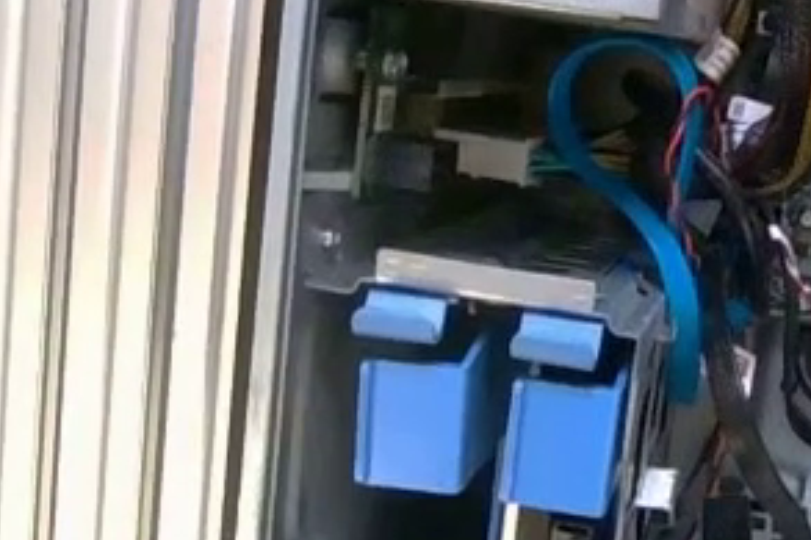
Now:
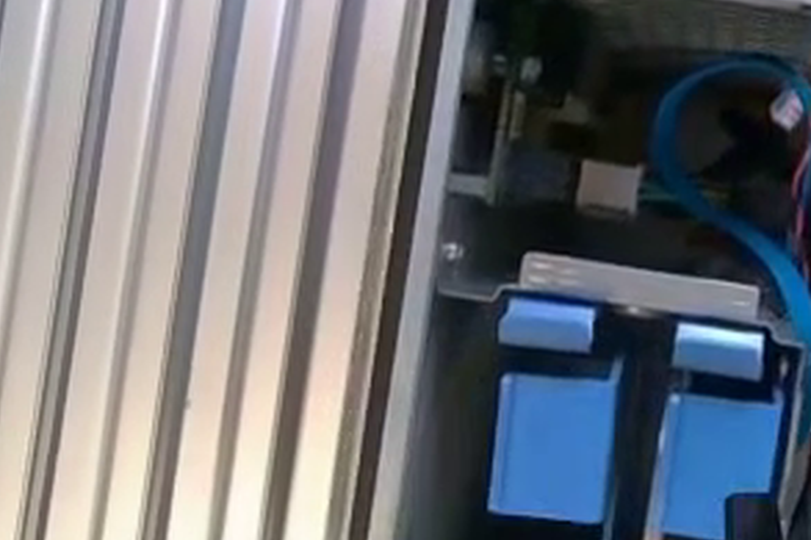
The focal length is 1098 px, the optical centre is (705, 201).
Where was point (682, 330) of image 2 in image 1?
[525, 321]
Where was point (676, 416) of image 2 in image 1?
[521, 400]
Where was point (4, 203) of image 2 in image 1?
out of view
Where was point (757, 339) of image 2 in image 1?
[595, 330]
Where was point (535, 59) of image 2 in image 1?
[399, 53]
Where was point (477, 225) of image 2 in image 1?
[347, 215]
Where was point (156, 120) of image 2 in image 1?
[127, 68]
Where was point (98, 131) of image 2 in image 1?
[75, 79]
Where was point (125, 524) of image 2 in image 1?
[126, 440]
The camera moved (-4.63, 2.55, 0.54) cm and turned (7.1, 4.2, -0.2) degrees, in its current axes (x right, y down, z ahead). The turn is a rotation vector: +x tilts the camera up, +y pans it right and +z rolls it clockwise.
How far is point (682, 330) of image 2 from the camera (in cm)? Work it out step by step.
Match in image 1: (525, 321)
Lens distortion: small
Corrected for the turn = (525, 321) rotated by (-7.1, -4.2, 0.2) degrees = (436, 463)
Parallax in x = 436 - 682 = -246 px
Pixels from centre = 436 - 705 = -269 px
Depth = (focal length * move right - pixels from centre * move ahead) / parallax = (1098 * (-4.63) - (-269) * 0.54) / (-246) = (-5083.74 - (-145.26)) / (-246) = -4938.48 / (-246) = 20.1 cm
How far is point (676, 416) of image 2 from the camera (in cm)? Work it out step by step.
Match in image 1: (521, 400)
Lens distortion: small
Corrected for the turn = (521, 400) rotated by (-7.1, -4.2, 0.2) degrees = (429, 548)
Parallax in x = 429 - 676 = -247 px
Pixels from centre = 429 - 705 = -276 px
Depth = (focal length * move right - pixels from centre * move ahead) / parallax = (1098 * (-4.63) - (-276) * 0.54) / (-247) = (-5083.74 - (-149.04)) / (-247) = -4934.7 / (-247) = 20.0 cm
